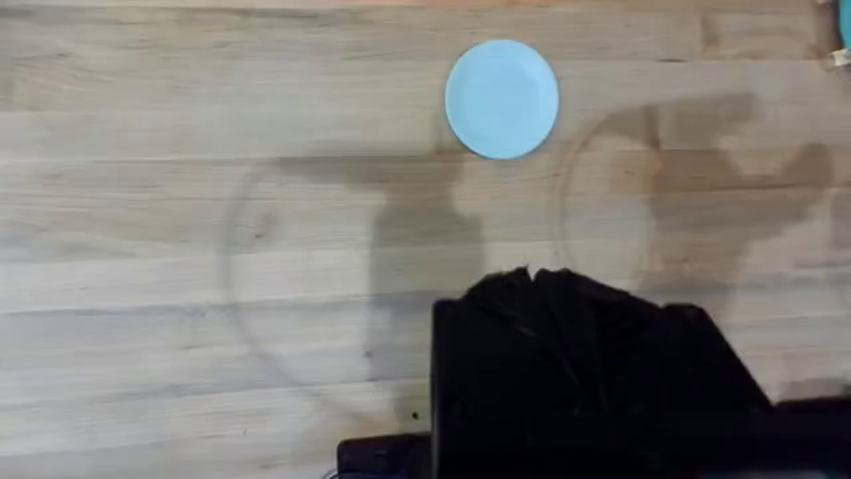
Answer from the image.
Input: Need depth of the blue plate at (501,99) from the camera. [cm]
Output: 48.0
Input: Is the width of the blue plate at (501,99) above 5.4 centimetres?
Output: Yes
